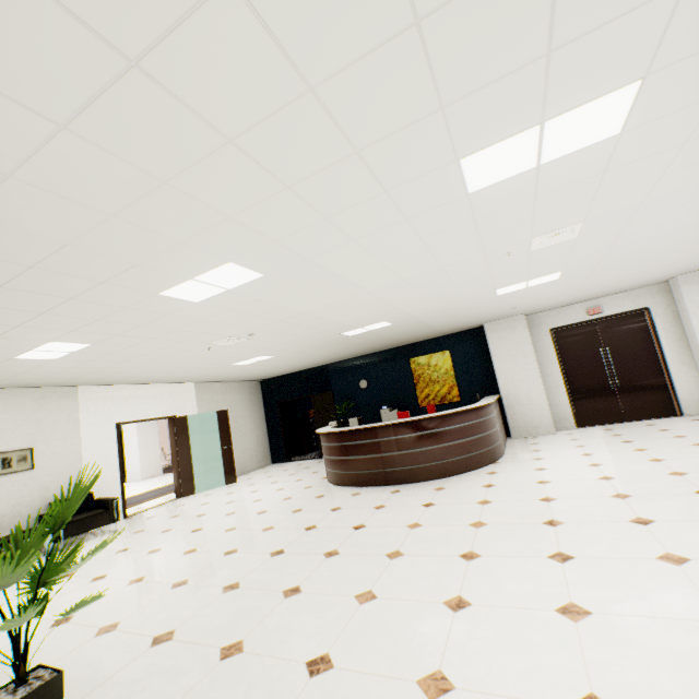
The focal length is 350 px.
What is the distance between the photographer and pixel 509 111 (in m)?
1.95

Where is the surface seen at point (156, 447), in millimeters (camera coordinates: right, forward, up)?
(-8640, 15664, -4381)

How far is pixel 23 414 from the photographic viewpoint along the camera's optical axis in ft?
21.7

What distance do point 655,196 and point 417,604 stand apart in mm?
4272

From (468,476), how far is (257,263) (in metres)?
4.98

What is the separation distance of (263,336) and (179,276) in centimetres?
299

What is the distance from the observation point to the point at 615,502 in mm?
3836

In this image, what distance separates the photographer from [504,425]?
913cm

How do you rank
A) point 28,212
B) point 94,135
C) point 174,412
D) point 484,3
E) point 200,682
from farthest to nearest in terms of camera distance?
1. point 174,412
2. point 200,682
3. point 28,212
4. point 94,135
5. point 484,3

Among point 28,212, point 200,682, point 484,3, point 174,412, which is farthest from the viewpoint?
point 174,412

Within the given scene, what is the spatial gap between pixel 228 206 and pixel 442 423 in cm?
528

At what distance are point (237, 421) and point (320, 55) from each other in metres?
11.1

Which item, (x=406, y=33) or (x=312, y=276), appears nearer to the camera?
(x=406, y=33)

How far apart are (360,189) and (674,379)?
30.0ft

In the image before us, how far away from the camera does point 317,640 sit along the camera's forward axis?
2.46 meters

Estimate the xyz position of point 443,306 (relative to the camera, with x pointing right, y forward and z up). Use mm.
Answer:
(1727, 6391, 789)

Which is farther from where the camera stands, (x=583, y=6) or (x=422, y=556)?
(x=422, y=556)

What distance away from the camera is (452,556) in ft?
10.9

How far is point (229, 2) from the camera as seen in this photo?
3.97ft

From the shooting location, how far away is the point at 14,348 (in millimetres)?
4383

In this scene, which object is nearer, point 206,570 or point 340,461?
point 206,570

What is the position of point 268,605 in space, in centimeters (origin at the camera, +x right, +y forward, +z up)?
(-71, 304, -223)

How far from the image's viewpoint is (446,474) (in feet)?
20.4
